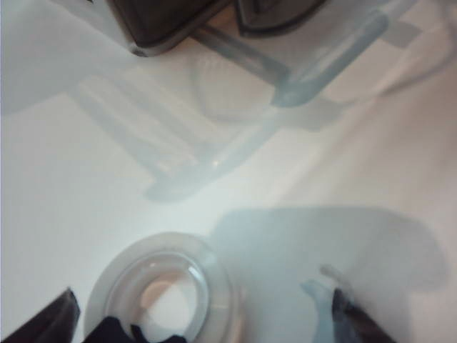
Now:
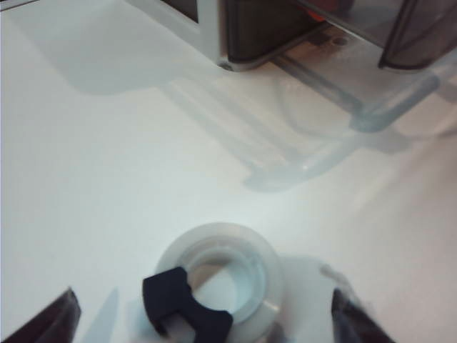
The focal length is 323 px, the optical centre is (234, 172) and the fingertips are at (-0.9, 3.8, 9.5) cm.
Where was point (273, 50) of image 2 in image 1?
[188, 22]
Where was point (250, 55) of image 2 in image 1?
[161, 35]
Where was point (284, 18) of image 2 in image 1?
out of view
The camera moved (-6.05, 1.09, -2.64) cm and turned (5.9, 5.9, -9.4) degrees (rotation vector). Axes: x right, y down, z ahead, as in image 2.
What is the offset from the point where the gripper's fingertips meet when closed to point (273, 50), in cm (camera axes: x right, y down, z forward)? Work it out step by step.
Match in image 1: (188, 22)
Lens distortion: small
Without the rotation = (188, 22) rotated by (-5.9, -5.9, 9.4) degrees = (178, 51)
Disparity in x = 178 − 273 = -95 px
Pixels from centre = 178 − 234 = -56 px
Depth = (focal length × move right − pixels from centre × move ahead) ÷ disparity = (323 × (-6.05) − (-56) × (-2.64)) ÷ (-95) = (-1954.15 − 147.84) ÷ (-95) = -2101.99 ÷ (-95) = 22.1 cm
Right of the camera = (x − centre x) × depth ÷ focal length = (273 − 234) × 22.1 ÷ 323 = 2.7 cm
Down from the camera = (y − centre y) × depth ÷ focal length = (50 − 172) × 22.1 ÷ 323 = -8.3 cm
Offset = (right, down, depth) − fingertips = (2.7, -8.3, 22.1) − (-0.9, 3.8, 9.5) = (3.6, -12.1, 12.6) cm
Is that point where the fingertips would close? no
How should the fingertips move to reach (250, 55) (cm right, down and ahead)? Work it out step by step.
Match in image 1: (161, 35)
Lens distortion: small
Without the rotation = (161, 35) rotated by (-5.9, -5.9, 9.4) degrees = (150, 57)
Disparity in x = 150 − 250 = -100 px
Pixels from centre = 150 − 234 = -84 px
Depth = (focal length × move right − pixels from centre × move ahead) ÷ disparity = (323 × (-6.05) − (-84) × (-2.64)) ÷ (-100) = (-1954.15 − 221.76) ÷ (-100) = -2175.91 ÷ (-100) = 21.8 cm
Right of the camera = (x − centre x) × depth ÷ focal length = (250 − 234) × 21.8 ÷ 323 = 1.1 cm
Down from the camera = (y − centre y) × depth ÷ focal length = (55 − 172) × 21.8 ÷ 323 = -7.9 cm
Offset = (right, down, depth) − fingertips = (1.1, -7.9, 21.8) − (-0.9, 3.8, 9.5) = (2.0, -11.7, 12.3) cm
Is that point where the fingertips would close? no
